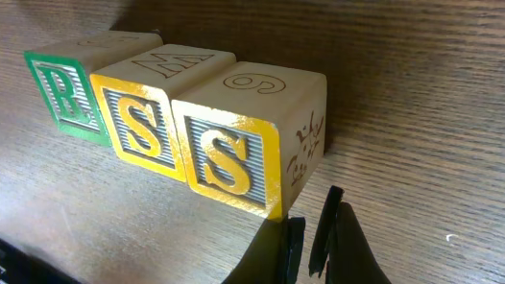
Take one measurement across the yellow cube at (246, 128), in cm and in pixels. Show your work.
Real size ≈ 4.2 cm
Opposite edges: (235, 205), (257, 63)
Apparent size = √((257 − 235)² + (205 − 63)²) = 144 px
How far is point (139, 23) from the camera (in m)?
0.114
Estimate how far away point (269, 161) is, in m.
0.073
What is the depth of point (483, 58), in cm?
7.1
